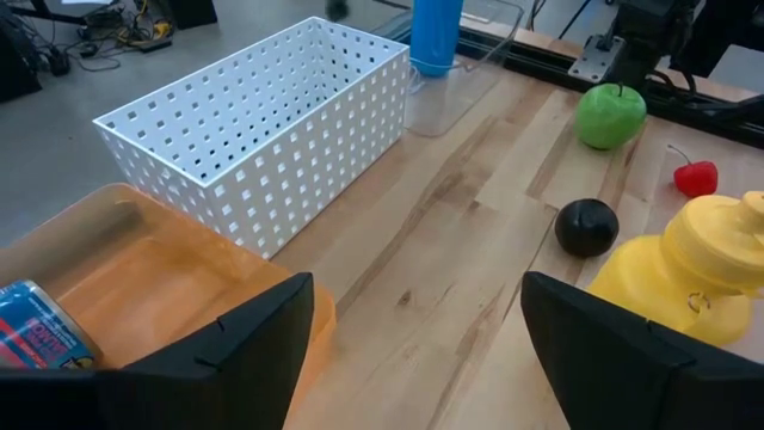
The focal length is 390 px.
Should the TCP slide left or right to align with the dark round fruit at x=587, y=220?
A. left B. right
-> B. right
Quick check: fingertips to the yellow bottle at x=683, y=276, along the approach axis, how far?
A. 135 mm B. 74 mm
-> B. 74 mm
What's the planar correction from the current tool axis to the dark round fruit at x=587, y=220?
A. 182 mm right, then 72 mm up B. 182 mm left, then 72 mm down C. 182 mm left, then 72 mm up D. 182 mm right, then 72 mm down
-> D. 182 mm right, then 72 mm down
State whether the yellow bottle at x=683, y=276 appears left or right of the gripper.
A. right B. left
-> A. right
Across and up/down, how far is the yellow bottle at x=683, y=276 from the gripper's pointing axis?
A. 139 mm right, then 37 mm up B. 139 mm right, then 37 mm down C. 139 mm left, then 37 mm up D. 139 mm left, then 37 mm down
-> B. 139 mm right, then 37 mm down
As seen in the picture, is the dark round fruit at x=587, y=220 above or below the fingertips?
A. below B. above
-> B. above
